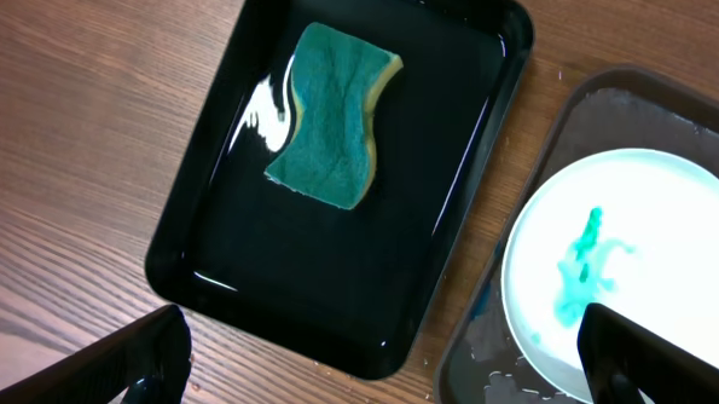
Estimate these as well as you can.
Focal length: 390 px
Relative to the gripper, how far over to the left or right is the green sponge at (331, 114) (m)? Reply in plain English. The side offset from the fingertips to the green sponge at (331, 114) works out to 0.035 metres to the left.
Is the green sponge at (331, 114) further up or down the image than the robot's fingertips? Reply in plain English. The green sponge at (331, 114) is further up in the image.
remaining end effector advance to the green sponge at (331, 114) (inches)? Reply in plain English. Counting only the direction the gripper points, the green sponge at (331, 114) is ahead of the jaw tips by 7.3 inches.
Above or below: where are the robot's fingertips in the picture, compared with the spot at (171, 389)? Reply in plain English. In the picture, the robot's fingertips are above the spot at (171, 389).
